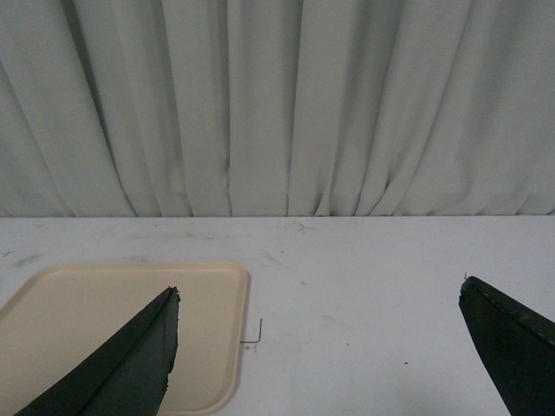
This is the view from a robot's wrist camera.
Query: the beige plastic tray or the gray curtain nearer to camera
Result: The beige plastic tray.
